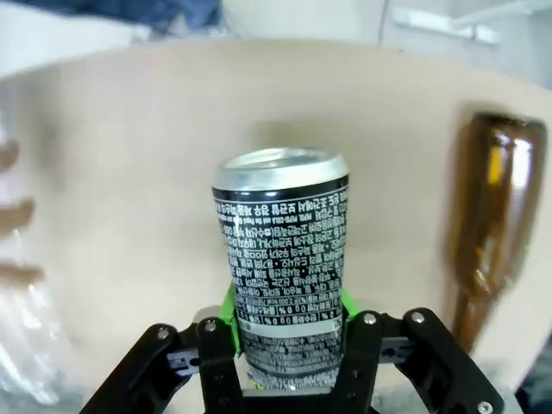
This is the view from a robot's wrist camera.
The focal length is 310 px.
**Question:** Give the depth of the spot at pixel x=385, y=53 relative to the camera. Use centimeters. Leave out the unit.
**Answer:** 16.4

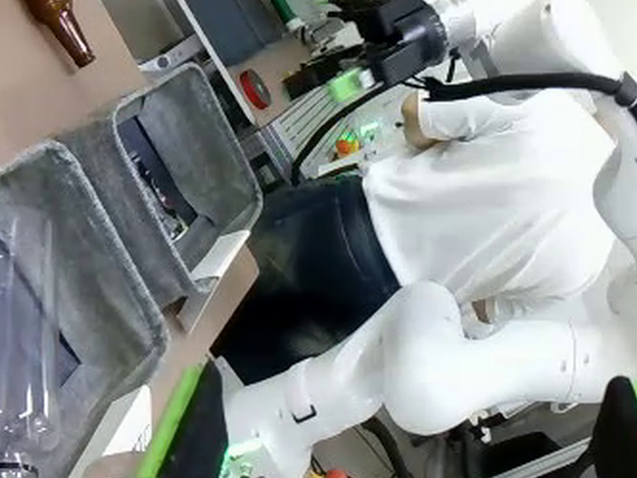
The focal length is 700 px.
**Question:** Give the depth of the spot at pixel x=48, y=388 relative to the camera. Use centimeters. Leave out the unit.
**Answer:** 57.6

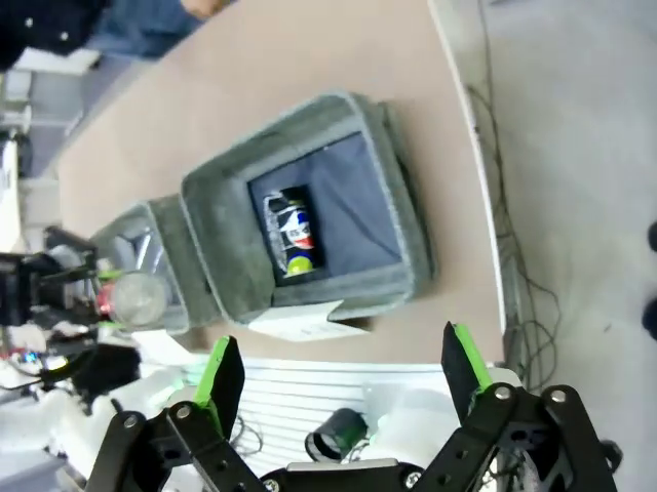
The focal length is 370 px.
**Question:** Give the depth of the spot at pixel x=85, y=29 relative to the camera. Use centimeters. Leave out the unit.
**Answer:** 57.9

